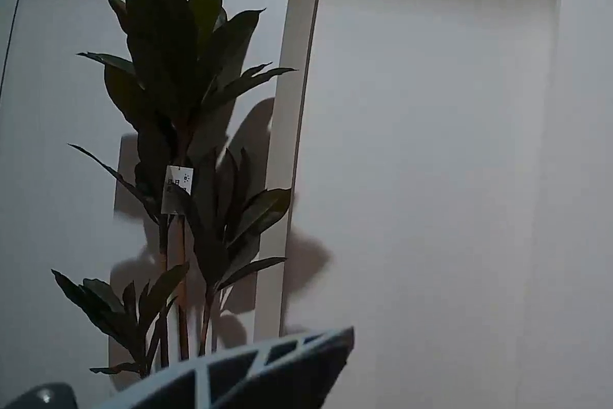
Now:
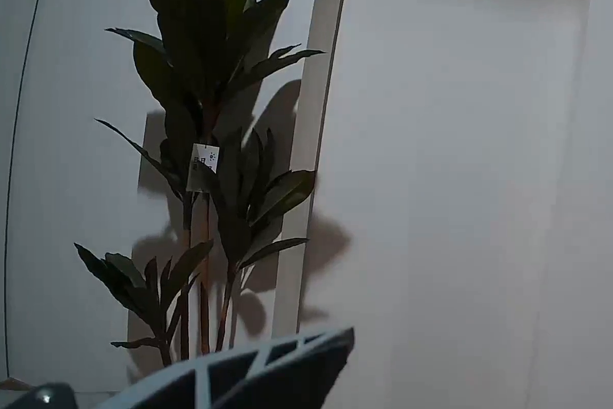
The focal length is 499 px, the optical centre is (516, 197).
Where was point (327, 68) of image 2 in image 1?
[300, 86]
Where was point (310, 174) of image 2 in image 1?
[286, 193]
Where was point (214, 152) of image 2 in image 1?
[188, 173]
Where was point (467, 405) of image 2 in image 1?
out of view
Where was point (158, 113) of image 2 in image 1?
[131, 136]
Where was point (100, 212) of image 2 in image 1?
[76, 239]
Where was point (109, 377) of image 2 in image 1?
[93, 395]
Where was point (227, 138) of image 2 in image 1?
[201, 159]
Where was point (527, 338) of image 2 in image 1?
[511, 349]
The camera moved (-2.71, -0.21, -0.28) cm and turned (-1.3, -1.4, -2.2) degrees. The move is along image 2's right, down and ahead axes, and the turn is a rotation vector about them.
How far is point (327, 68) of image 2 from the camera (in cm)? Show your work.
In image 1: (300, 86)
Lens distortion: small
Corrected for the turn = (300, 86) rotated by (1.3, 1.4, 2.2) degrees = (318, 67)
Parallax in x = 318 - 327 = -9 px, too small to triangulate
Depth: about 157.8 cm
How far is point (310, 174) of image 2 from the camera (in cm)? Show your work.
In image 1: (286, 193)
Lens distortion: small
Corrected for the turn = (286, 193) rotated by (1.3, 1.4, 2.2) degrees = (301, 173)
Parallax in x = 301 - 310 = -9 px, too small to triangulate
Depth: about 133.5 cm
